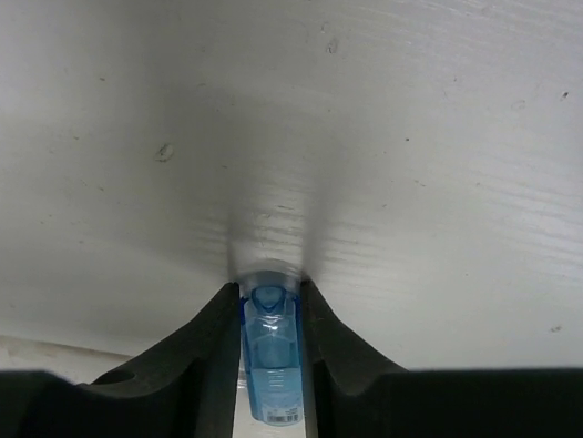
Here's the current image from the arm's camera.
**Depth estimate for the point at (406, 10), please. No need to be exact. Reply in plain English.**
The range from the camera to the point at (406, 10) is 9 centimeters.

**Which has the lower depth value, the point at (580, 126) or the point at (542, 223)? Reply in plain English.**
Of the point at (580, 126) and the point at (542, 223), the shallower in depth is the point at (580, 126).

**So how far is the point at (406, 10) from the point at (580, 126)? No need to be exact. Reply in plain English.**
The distance separating the point at (406, 10) and the point at (580, 126) is roughly 5 centimeters.

